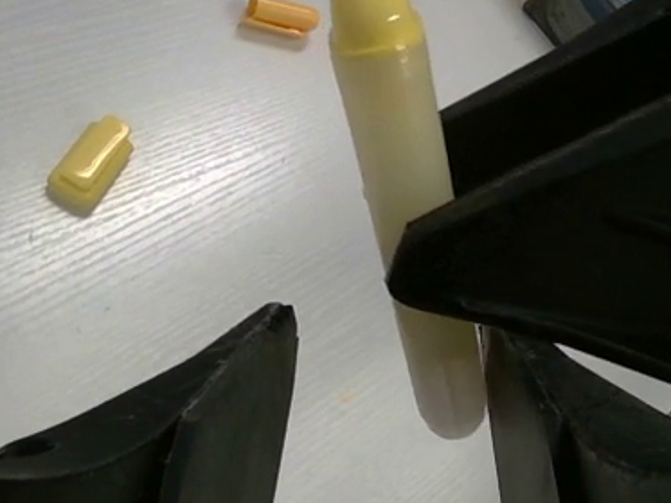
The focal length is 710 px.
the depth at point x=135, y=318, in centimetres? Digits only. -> 33.9
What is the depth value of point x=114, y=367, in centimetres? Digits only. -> 32.9
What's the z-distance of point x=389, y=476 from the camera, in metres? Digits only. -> 0.361
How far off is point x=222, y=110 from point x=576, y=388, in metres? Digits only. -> 0.331
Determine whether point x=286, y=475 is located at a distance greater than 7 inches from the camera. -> yep
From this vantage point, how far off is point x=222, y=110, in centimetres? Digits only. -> 39.4
